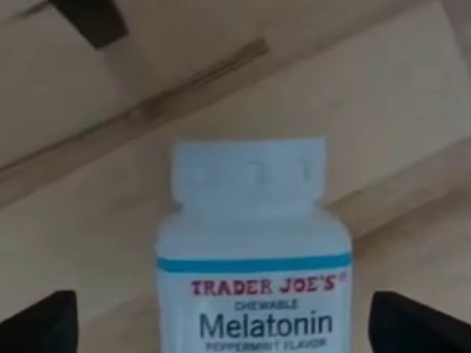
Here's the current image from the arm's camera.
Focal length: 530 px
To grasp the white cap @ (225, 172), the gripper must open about 0.014m.
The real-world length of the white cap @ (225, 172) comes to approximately 0.037m.
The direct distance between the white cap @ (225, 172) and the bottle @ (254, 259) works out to 0.021m.
